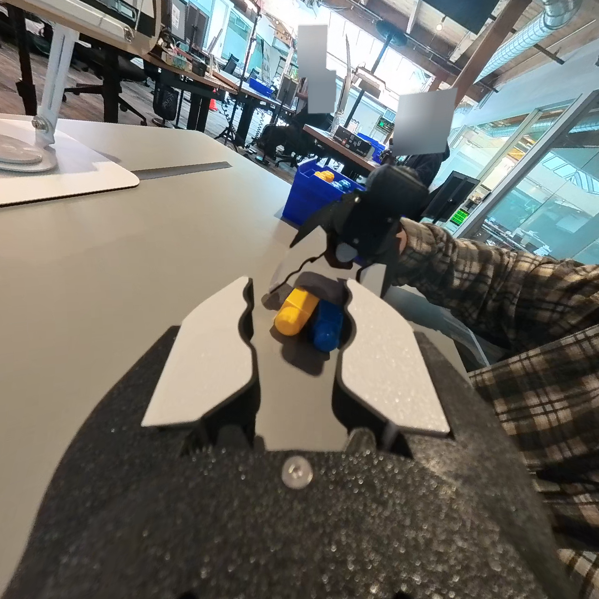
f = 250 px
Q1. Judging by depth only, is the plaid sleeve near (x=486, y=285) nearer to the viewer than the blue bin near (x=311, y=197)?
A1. yes

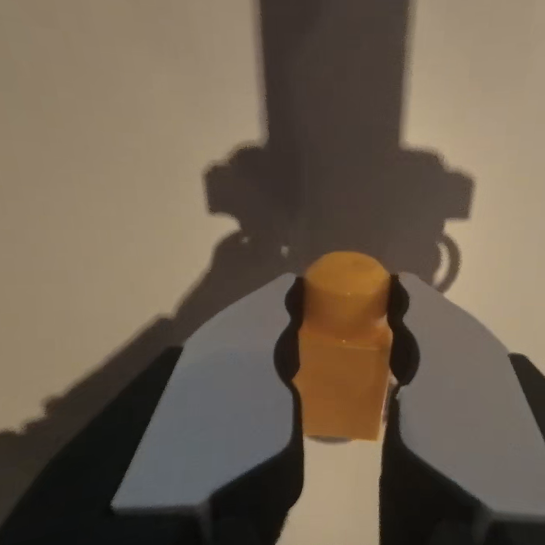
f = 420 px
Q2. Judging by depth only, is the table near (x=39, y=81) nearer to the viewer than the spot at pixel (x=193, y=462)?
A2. no

